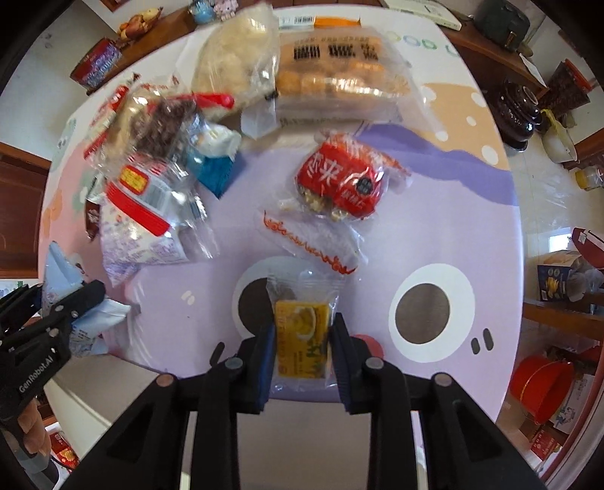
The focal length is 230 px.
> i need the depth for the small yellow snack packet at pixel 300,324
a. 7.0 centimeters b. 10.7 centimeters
b
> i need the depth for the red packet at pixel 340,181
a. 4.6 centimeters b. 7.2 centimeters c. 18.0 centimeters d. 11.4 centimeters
d
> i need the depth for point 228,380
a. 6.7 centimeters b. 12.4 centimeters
a
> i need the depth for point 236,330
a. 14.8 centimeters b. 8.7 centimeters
a
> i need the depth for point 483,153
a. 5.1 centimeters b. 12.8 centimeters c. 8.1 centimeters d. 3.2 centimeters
b
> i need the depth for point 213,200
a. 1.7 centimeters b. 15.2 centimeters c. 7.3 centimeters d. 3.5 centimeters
b
